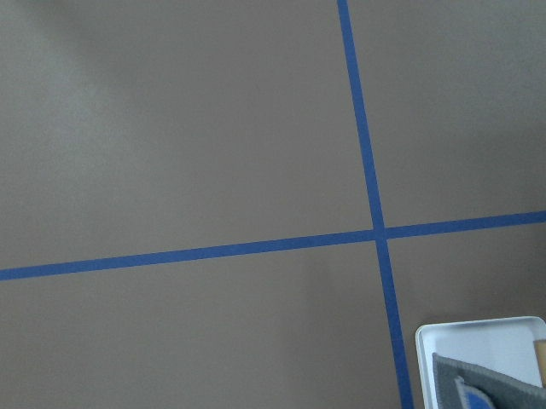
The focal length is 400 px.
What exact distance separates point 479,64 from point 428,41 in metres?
0.053

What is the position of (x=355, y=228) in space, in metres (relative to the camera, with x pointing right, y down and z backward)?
(0.073, 0.020, -0.355)

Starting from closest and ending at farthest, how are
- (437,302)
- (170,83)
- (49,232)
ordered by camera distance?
(437,302), (49,232), (170,83)

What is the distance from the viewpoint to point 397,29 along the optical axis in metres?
0.392

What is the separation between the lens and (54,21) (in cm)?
41.5

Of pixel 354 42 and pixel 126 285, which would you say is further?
pixel 354 42

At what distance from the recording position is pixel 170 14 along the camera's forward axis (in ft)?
1.342

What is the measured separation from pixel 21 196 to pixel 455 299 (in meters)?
0.406

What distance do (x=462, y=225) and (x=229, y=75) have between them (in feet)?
0.851

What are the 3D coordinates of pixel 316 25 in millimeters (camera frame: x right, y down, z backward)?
(44, -182, -398)

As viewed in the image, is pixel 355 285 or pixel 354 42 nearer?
pixel 355 285

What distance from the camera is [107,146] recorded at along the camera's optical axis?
38.3cm

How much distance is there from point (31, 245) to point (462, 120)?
0.417 m

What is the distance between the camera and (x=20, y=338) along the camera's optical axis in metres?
0.350

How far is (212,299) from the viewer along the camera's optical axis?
348mm

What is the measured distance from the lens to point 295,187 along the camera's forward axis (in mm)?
365

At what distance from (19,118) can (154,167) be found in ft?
0.494

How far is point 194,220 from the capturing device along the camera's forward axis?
0.364 meters

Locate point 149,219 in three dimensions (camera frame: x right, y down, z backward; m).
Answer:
(-0.114, 0.012, -0.366)

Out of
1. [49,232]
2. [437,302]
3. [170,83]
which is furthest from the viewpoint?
[170,83]

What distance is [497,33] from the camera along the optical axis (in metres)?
0.386

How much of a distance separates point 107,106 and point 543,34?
0.433 meters

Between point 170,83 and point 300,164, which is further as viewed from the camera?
point 170,83
